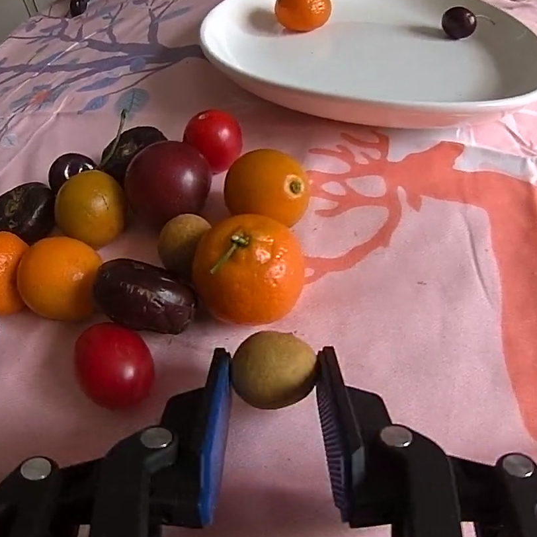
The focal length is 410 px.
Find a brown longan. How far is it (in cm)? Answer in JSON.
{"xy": [273, 370], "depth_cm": 11.0}
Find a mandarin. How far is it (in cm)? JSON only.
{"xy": [302, 8], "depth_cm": 27.2}
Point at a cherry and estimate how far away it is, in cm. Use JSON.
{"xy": [457, 22], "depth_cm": 26.0}
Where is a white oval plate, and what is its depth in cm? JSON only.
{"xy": [500, 84], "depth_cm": 23.1}
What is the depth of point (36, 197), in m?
0.185
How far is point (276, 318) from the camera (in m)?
0.143
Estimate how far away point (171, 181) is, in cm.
16.6
